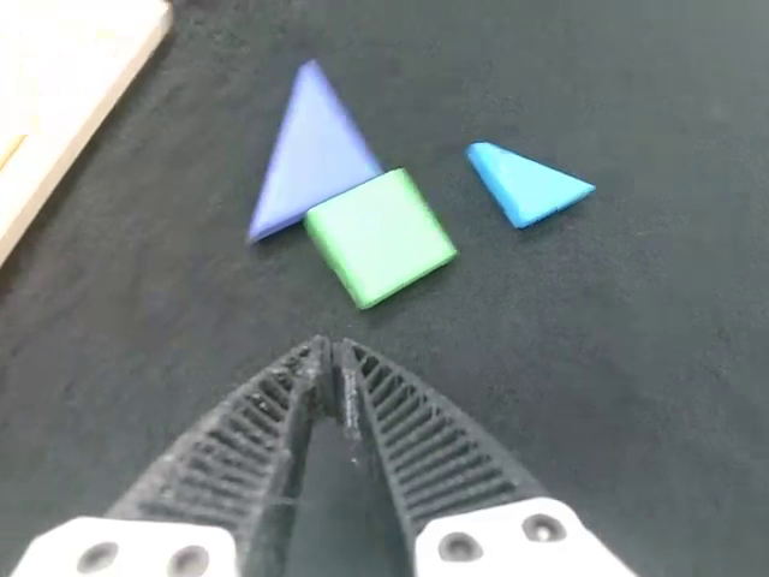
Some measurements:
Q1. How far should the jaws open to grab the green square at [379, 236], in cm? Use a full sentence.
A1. Width-wise, the green square at [379, 236] comes in at 3.8 centimeters.

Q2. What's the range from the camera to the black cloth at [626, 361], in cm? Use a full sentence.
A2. The black cloth at [626, 361] appears at a camera distance of 19.1 centimeters.

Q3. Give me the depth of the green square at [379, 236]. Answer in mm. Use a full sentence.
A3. The green square at [379, 236] lies at roughly 172 millimeters from the camera.

